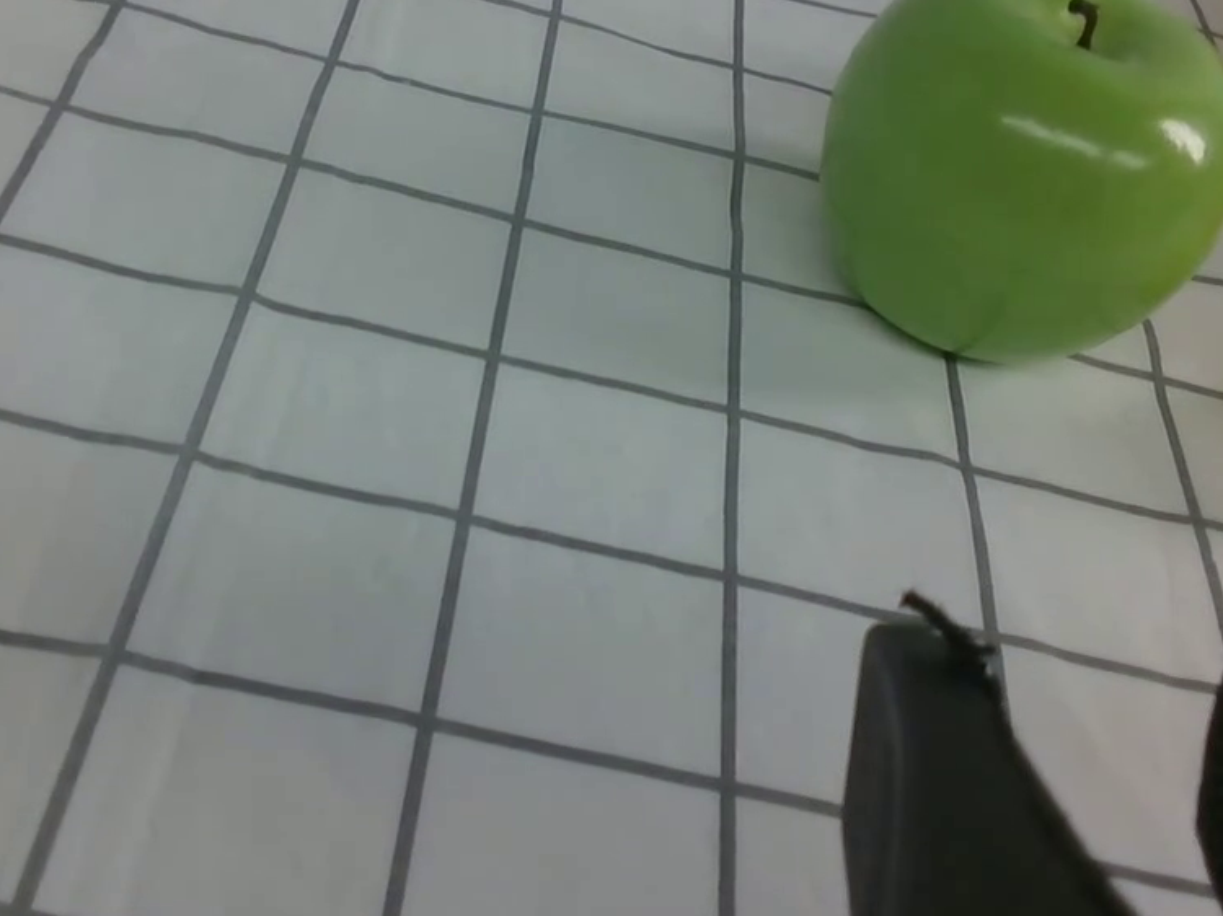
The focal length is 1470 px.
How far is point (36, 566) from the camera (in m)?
0.230
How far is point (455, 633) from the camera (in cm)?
24.1
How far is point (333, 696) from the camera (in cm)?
22.7
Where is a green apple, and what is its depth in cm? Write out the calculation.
Position in the image: (1037, 114)
Edge pixels: (841, 73), (1204, 255)
Span in the image = sqrt((1204 - 841)**2 + (255 - 73)**2) = 406 px
Physical span ~ 7.9 cm
Distance = focal length * physical span / span in the image = 1470 * 7.9 / 406 = 28.6 cm
